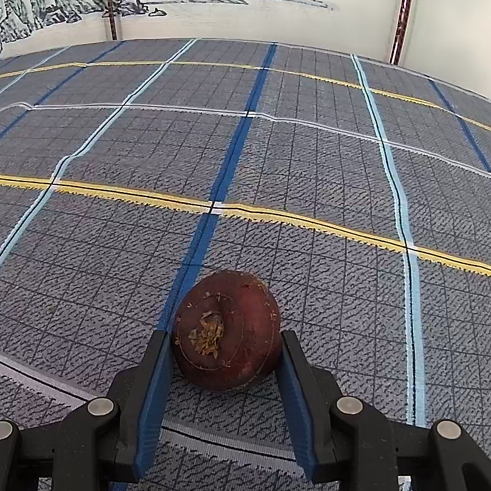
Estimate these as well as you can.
The physical width of the brown fruit near 225,332 comes out to 4 centimeters.
